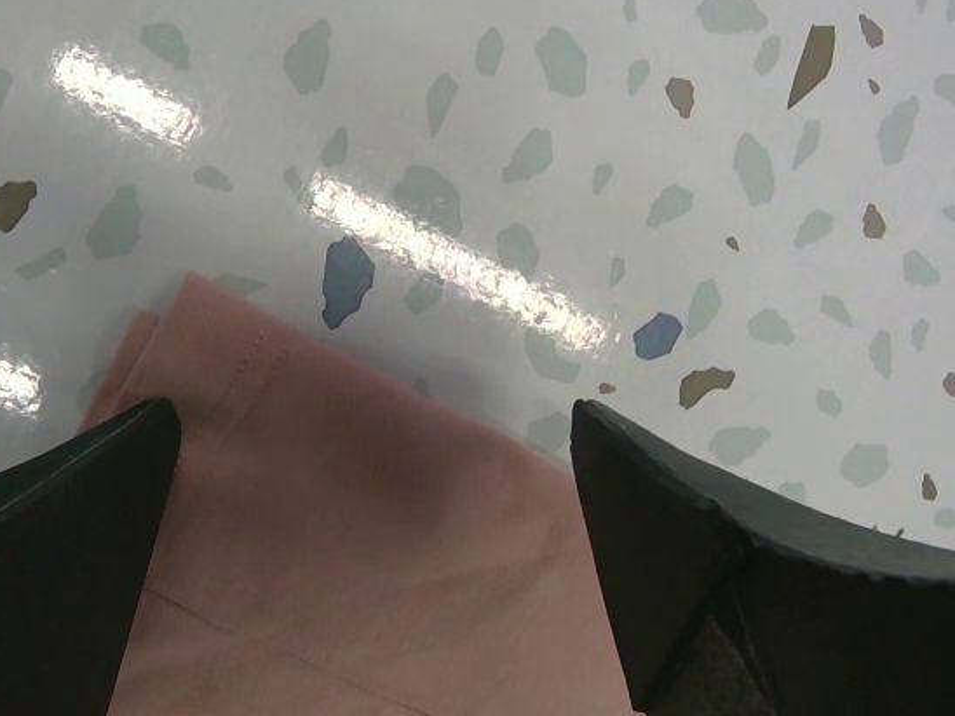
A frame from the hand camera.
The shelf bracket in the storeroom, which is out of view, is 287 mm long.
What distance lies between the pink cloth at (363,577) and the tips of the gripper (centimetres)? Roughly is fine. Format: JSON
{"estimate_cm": 5}
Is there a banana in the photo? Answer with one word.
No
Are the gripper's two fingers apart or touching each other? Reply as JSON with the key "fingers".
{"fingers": "apart"}
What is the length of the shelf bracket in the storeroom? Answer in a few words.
287 mm
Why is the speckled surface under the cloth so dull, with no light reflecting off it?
The speckled surface is actually shiny, with bright light reflections on it.
